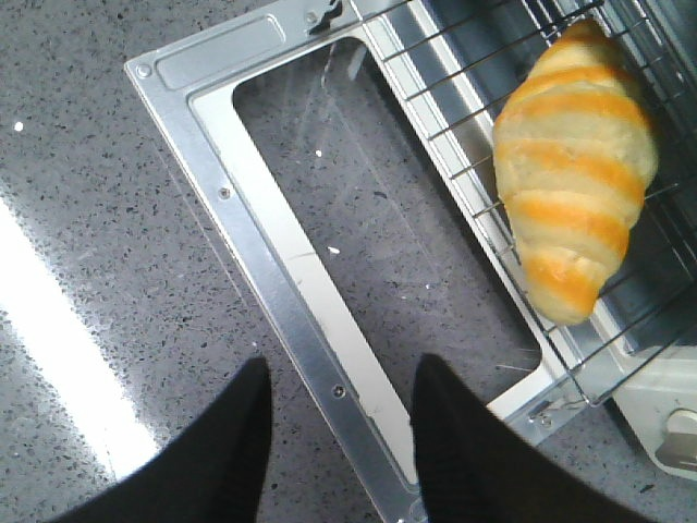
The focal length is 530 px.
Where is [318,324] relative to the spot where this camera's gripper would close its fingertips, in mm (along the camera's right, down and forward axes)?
(-19, 8, 166)

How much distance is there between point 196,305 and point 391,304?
11.6 cm

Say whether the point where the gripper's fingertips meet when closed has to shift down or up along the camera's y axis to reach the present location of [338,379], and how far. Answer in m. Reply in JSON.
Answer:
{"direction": "down", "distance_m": 0.036}

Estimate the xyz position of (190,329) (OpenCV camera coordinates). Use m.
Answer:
(-0.090, 0.044, 0.297)

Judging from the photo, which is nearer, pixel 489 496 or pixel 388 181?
pixel 489 496

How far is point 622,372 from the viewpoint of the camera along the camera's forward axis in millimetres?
316

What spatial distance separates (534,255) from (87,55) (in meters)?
0.272

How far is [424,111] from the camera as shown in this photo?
31.7 cm

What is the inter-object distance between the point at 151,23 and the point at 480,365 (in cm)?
29.2

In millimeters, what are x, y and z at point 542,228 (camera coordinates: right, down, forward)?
(89, -10, 250)

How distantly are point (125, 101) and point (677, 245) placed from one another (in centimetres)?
35.2

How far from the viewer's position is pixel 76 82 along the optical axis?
30.6 cm

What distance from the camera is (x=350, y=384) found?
0.282m

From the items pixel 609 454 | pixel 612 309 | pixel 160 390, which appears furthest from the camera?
pixel 609 454

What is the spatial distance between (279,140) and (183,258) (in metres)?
0.093

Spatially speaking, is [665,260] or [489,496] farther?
[665,260]

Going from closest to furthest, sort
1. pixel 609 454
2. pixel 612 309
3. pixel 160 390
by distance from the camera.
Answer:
pixel 160 390, pixel 612 309, pixel 609 454

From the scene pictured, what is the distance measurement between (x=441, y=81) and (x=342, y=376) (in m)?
0.181

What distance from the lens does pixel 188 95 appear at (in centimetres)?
28.6

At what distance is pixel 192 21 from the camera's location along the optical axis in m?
0.332

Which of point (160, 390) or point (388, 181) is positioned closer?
point (160, 390)

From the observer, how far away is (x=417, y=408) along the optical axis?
4.20 inches

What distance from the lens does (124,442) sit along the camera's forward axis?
10.97 inches

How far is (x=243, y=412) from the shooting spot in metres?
0.089

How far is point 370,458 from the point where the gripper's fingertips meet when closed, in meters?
0.179

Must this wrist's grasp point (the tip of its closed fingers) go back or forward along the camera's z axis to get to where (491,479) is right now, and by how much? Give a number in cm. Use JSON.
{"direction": "back", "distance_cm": 4.8}

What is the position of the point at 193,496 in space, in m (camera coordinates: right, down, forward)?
(-0.020, 0.030, 0.066)
